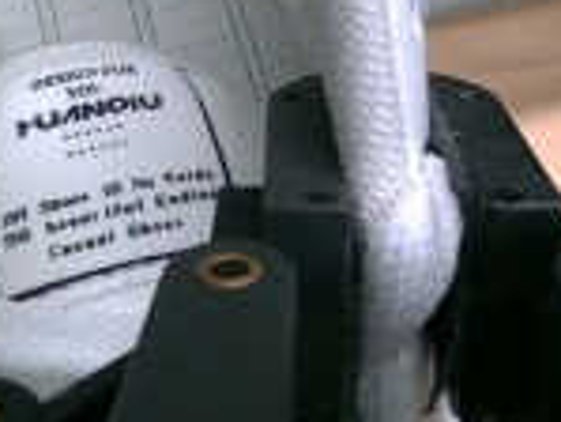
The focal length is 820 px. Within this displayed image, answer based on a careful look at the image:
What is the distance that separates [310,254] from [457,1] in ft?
0.600

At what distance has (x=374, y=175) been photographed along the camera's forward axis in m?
0.083

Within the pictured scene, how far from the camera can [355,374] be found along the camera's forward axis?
88 mm

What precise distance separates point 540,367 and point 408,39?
0.037m

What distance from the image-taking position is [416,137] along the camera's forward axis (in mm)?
86

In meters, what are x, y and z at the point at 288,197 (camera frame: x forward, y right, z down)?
(0.080, 0.001, -0.001)

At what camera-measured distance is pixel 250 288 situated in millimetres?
71

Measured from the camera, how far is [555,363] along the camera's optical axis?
0.243ft

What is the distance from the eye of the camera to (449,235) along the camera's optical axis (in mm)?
84

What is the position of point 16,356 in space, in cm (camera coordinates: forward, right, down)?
(9.8, -3.1, 1.7)

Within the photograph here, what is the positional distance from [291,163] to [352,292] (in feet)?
0.048

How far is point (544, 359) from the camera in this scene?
3.01 inches

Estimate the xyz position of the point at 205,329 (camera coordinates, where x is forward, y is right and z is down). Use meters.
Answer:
(0.067, -0.006, 0.009)

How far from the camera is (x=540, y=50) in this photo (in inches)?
10.03

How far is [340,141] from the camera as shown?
86 millimetres
